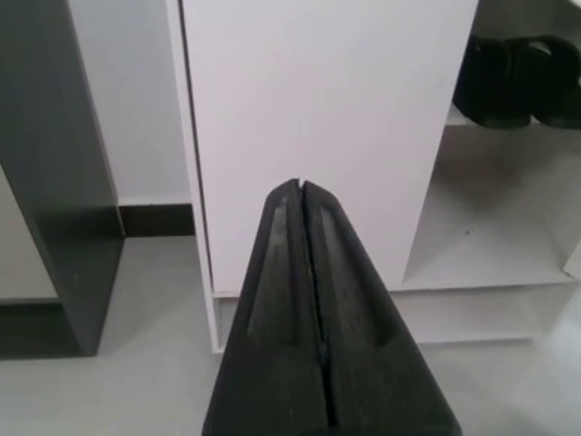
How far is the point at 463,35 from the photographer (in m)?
0.418

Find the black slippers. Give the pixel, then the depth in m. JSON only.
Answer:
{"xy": [527, 81], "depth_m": 0.570}

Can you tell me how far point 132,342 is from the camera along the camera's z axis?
699 millimetres

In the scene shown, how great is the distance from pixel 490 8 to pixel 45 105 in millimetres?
584

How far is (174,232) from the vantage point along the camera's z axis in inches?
34.03

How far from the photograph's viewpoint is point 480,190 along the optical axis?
2.506 ft

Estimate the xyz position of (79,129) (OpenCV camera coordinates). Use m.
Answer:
(-0.292, -0.123, 0.656)

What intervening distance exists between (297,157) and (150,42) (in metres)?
0.321

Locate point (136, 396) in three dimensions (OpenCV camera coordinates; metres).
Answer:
(-0.206, 0.239, 0.636)

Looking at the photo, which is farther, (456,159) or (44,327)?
(456,159)

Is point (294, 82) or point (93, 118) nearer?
point (294, 82)

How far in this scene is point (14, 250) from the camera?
0.530 meters

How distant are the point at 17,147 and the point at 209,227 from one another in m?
0.215

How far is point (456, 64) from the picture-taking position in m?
0.435

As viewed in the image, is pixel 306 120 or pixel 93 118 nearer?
pixel 306 120

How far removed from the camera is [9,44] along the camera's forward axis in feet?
1.541

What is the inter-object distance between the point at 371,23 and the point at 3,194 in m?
0.395

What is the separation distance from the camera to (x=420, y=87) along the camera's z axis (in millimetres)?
446
